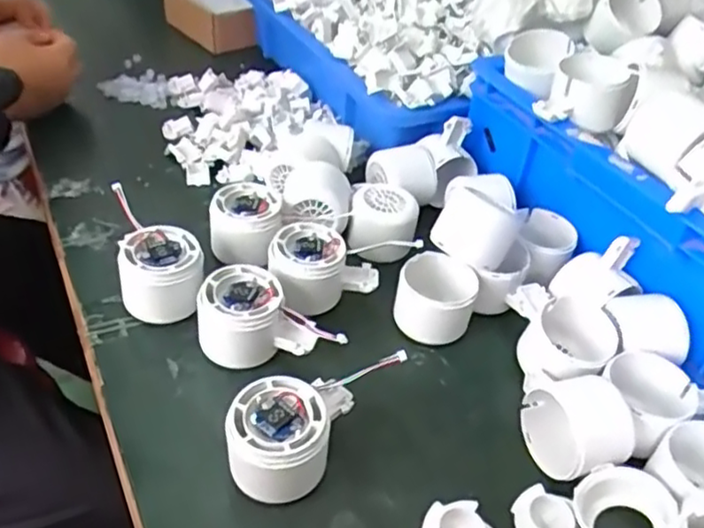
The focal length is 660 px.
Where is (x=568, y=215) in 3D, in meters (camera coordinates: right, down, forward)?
(0.186, -0.042, 0.568)

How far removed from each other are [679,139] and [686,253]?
0.080 meters

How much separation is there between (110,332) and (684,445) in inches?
15.61

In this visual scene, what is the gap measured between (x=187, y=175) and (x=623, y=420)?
16.86 inches

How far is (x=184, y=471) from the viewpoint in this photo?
0.400 meters

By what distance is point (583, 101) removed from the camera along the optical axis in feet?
1.755

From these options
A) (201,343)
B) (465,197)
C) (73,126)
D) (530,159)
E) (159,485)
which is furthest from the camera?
(73,126)

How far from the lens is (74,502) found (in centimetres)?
61.7

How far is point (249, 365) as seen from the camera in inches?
18.06

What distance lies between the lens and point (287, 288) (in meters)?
0.470

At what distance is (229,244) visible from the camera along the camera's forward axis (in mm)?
531

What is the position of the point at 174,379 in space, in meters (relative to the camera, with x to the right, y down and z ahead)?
(-0.121, 0.079, 0.449)

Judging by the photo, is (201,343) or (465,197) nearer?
(201,343)

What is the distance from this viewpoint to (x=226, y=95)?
0.728 meters

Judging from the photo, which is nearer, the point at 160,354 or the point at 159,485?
the point at 159,485

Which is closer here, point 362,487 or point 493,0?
point 362,487

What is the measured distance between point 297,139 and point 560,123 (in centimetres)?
23.1

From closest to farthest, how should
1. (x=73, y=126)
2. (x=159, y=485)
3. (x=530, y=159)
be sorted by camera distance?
(x=159, y=485), (x=530, y=159), (x=73, y=126)

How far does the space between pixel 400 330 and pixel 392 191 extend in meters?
0.135

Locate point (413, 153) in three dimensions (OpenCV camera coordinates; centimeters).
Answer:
(5.7, -10.2, 61.2)

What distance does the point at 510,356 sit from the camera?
0.492 metres

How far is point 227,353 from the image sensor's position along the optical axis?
44.8 centimetres

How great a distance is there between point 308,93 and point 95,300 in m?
0.357
